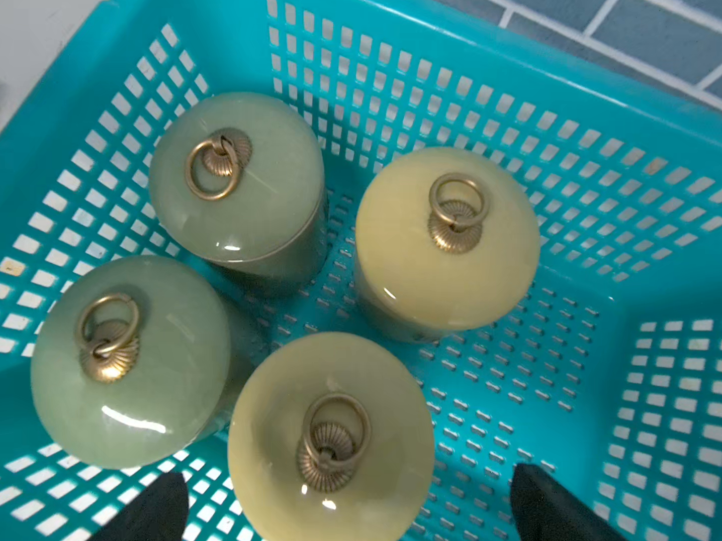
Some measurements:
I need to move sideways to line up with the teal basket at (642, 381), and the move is 18.3 cm right.
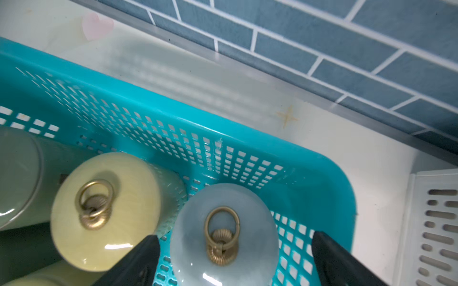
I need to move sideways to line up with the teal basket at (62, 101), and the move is 18.2 cm left.
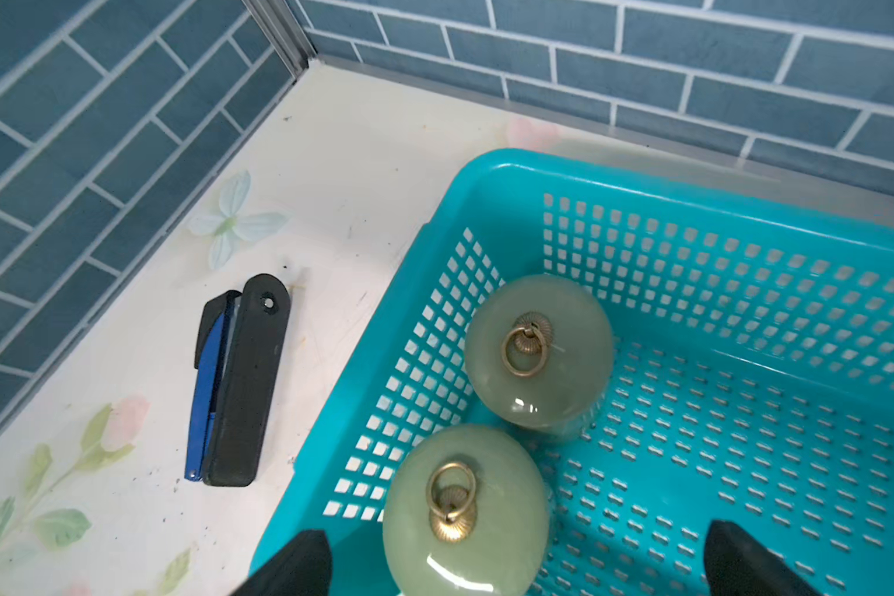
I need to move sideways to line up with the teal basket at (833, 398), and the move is 21.2 cm right.
